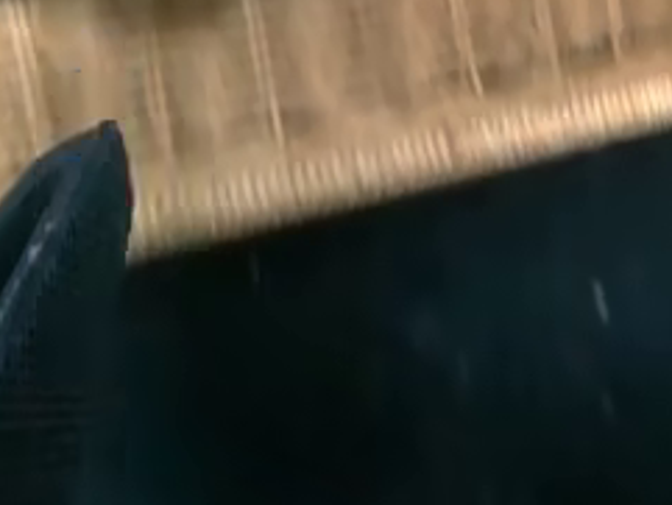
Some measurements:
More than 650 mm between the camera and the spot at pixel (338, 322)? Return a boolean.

False

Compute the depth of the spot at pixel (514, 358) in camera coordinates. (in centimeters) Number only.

28.3

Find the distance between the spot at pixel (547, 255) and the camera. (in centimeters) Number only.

28.1

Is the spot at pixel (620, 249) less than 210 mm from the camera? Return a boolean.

False

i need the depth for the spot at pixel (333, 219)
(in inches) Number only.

10.2

